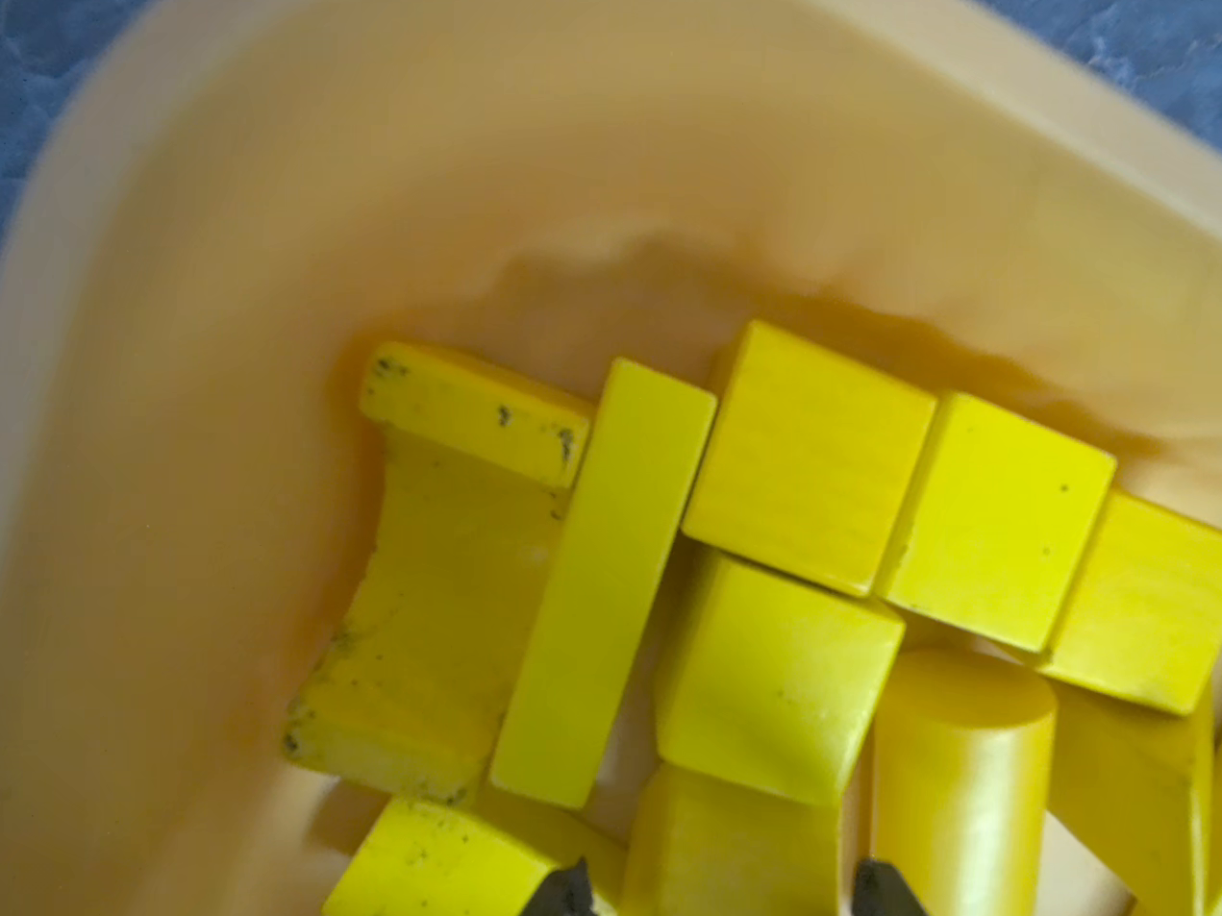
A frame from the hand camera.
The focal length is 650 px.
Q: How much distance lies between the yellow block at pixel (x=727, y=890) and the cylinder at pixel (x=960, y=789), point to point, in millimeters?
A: 40 millimeters
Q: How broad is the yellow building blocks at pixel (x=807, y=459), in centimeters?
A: 3 centimeters
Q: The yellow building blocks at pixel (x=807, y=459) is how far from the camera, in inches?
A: 4 inches
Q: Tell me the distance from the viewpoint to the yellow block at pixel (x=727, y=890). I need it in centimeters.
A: 10 centimeters
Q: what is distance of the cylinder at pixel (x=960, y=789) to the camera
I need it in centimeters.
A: 10 centimeters
